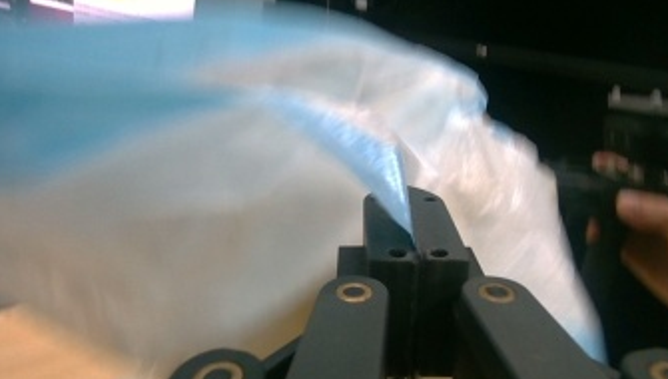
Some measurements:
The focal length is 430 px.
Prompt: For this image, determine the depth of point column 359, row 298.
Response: Depth: 7.1 centimetres.

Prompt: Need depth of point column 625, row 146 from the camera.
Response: The depth is 30.4 centimetres.

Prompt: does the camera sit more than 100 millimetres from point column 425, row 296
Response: no

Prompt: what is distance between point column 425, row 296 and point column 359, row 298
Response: About 1.6 centimetres apart.

